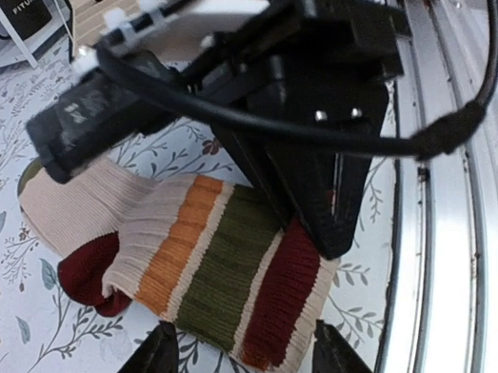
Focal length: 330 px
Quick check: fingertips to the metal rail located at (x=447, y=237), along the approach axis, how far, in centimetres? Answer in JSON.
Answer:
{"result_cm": 5.3}
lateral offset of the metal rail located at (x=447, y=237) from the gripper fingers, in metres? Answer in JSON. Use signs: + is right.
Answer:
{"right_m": 0.104}
